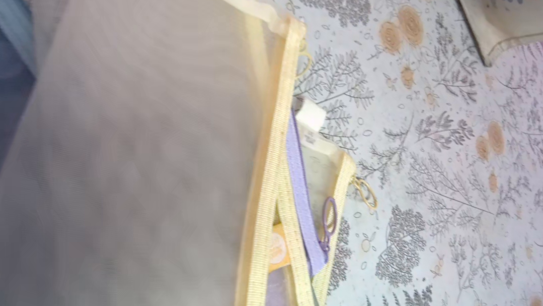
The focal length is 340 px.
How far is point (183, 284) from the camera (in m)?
0.175
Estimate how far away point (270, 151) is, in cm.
18.2
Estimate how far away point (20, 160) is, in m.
0.145
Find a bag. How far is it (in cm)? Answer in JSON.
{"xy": [128, 222], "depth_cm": 16.4}
